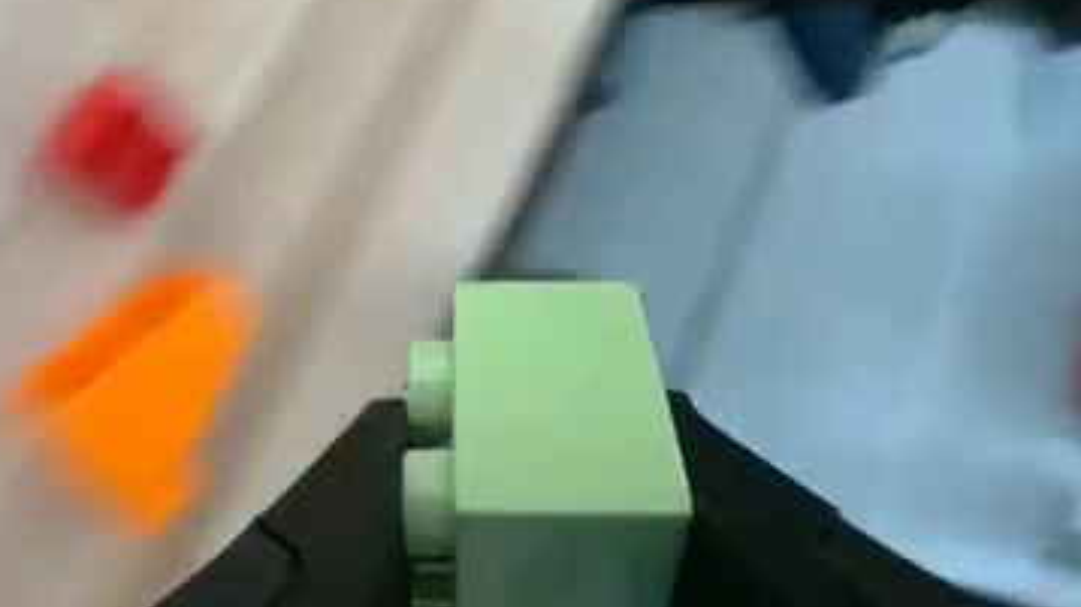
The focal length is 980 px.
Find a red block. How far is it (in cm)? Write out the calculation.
Pixel: (116, 149)
Edges: (68, 107), (174, 171)
Apparent span = sqrt((174 - 68)^2 + (171 - 107)^2) = 124 px
Real span ≈ 3.4 cm
Distance = focal length * real span / apparent span = 980 * 3.4 / 124 = 26.9 cm
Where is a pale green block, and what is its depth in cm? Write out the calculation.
Pixel: (572, 484)
Edges: (457, 505), (689, 505)
Apparent span = 689 - 457 = 232 px
Real span ≈ 1.9 cm
Distance = focal length * real span / apparent span = 980 * 1.9 / 232 = 8.0 cm
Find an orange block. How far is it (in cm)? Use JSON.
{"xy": [122, 394], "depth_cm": 27.2}
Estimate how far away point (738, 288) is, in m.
2.430
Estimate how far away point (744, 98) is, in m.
2.427
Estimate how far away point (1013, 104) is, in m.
3.221
